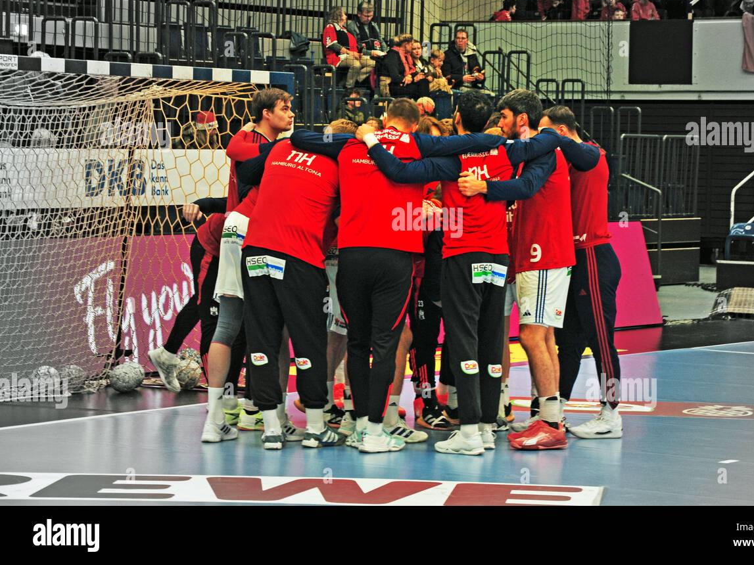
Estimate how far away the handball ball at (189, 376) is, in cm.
934.4
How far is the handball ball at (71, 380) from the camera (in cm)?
914.8
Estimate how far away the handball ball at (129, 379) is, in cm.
916.4
